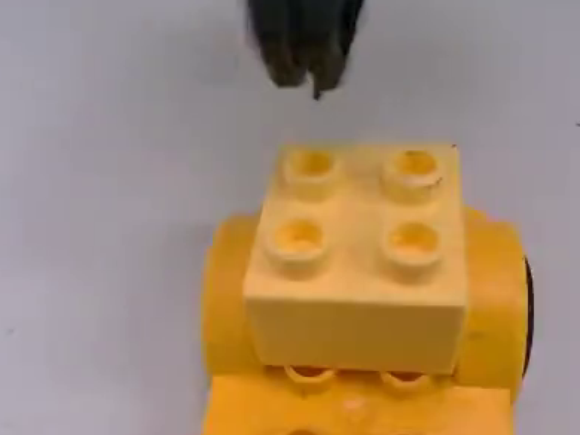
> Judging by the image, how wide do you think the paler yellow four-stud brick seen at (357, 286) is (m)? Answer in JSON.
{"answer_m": 0.033}
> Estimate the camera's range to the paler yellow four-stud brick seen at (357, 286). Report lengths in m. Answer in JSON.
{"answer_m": 0.085}
